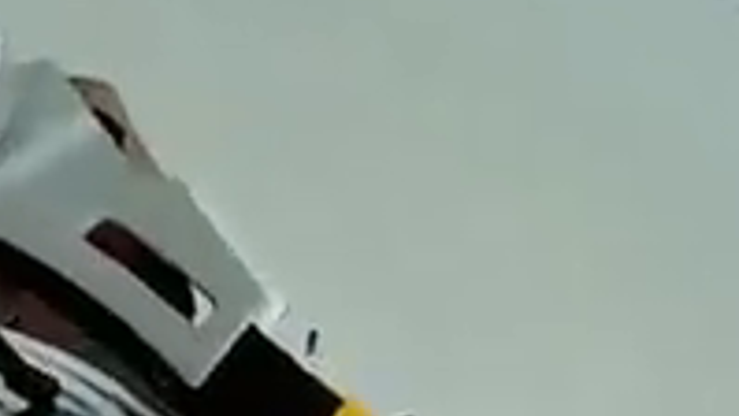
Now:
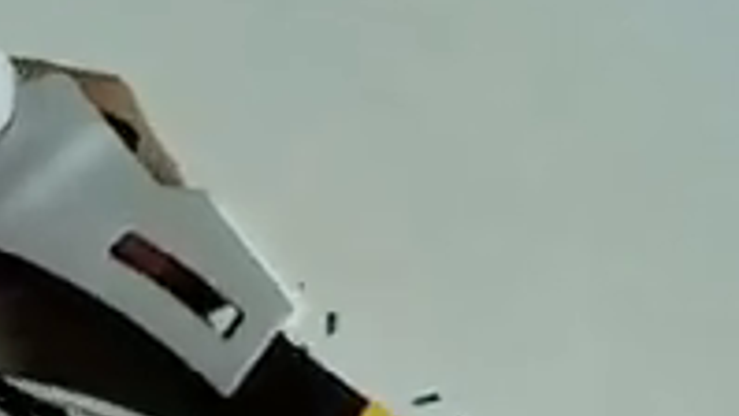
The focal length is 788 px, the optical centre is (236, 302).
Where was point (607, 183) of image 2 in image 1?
[579, 165]
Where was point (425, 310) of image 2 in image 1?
[412, 293]
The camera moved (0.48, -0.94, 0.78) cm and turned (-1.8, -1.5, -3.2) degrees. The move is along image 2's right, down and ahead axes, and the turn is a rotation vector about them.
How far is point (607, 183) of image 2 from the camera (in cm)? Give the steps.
Match in image 1: (579, 165)
Lens distortion: too large to triangulate
Depth ≈ 25.5 cm
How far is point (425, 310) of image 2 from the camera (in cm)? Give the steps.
Match in image 1: (412, 293)
Lens distortion: small
Without the rotation = (412, 293) rotated by (1.8, 1.5, 3.2) degrees = (435, 279)
Disparity in y = 279 − 310 = -31 px
Pixels from centre = 279 − 302 = -23 px
Depth = (focal length × move down − pixels from centre × move ahead) / disparity = (788 × (-0.94) − (-23) × 0.78) / (-31) = (-740.72 − (-17.94)) / (-31) = -722.78 / (-31) = 23.3 cm
